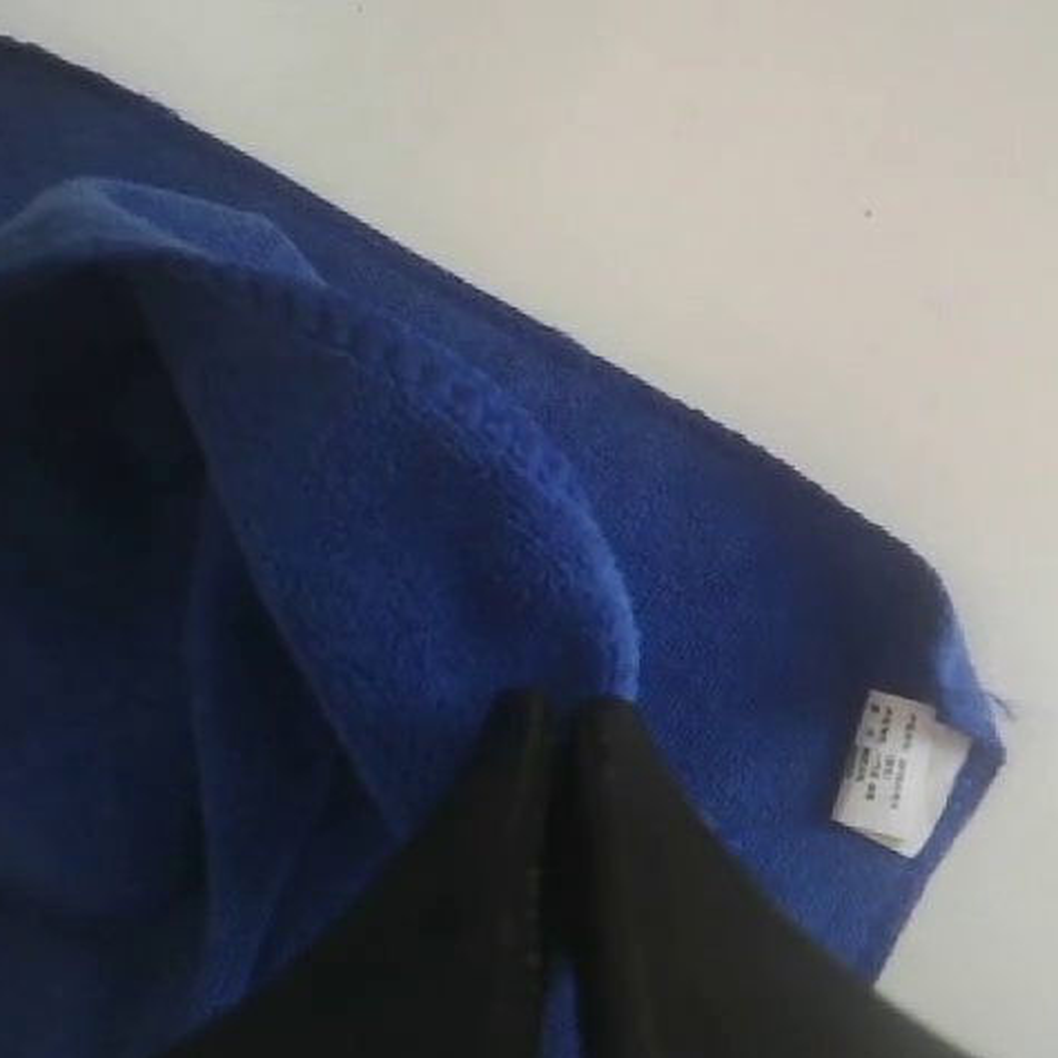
[request] Quick check: width of the white tag at (x=905, y=758), in m?
[reply] 0.019m
[request] Tell me the distance between the blue towel at (x=139, y=491) and the white tag at (x=905, y=758). I need it in m.
[reply] 0.147m
